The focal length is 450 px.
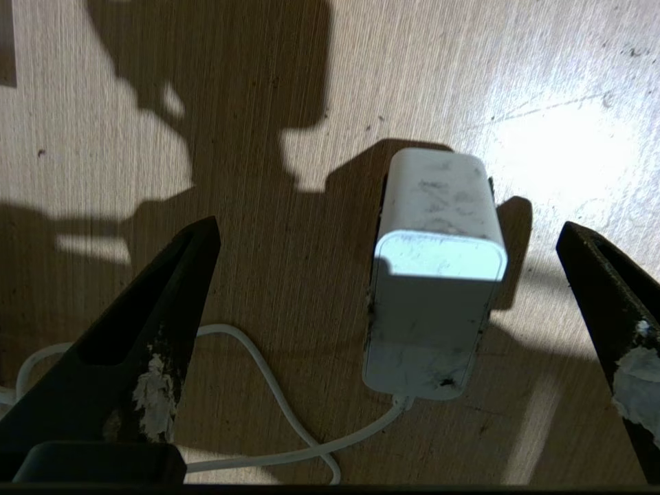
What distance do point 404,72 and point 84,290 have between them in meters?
0.153

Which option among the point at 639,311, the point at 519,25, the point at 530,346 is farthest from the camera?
the point at 530,346

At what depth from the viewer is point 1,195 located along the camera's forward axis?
7.13 inches

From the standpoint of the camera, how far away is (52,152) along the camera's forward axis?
0.172 metres

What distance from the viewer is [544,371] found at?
0.556ft

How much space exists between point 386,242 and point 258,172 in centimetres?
7.8

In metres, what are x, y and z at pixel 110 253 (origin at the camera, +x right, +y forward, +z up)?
(-0.087, 0.183, -0.002)

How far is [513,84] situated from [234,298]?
4.98 inches

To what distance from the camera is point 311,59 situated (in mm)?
146

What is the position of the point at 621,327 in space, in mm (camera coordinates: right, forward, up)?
(62, 92, -17)

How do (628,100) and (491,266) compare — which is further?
(628,100)

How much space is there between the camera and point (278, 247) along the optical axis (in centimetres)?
17.1

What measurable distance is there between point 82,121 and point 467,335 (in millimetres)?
151

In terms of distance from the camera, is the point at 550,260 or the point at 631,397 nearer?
the point at 631,397

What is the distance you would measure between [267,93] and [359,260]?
2.60 inches

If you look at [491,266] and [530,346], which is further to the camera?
[530,346]

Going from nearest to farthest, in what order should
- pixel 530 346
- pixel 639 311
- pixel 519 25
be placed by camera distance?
pixel 639 311
pixel 519 25
pixel 530 346

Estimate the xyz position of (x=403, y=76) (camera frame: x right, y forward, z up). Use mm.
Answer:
(24, 144, 55)

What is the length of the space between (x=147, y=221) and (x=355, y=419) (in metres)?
0.117

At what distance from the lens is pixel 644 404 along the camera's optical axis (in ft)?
0.273

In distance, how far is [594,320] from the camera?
0.337 feet

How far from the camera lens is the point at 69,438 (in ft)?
0.211

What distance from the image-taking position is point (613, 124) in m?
0.138
